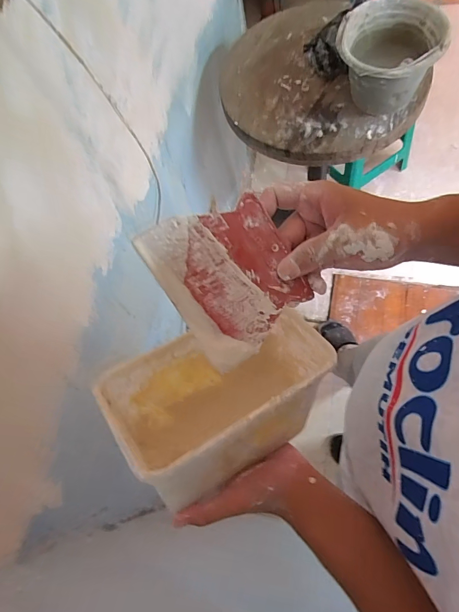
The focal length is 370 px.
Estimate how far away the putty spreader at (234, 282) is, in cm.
29.7
